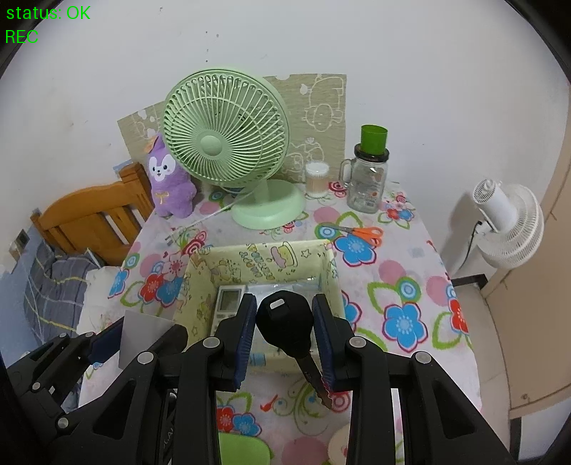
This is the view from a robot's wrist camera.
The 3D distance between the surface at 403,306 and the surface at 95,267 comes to 1114 mm.
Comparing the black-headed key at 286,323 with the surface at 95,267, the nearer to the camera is the black-headed key at 286,323.
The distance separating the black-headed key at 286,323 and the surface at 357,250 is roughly 321 mm.
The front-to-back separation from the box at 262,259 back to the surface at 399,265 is 52 mm.
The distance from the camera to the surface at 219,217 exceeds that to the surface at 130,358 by 400 mm.
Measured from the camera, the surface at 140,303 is 358 mm away.
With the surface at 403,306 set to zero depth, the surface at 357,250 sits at 88 mm.
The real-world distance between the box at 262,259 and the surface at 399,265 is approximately 247 mm.
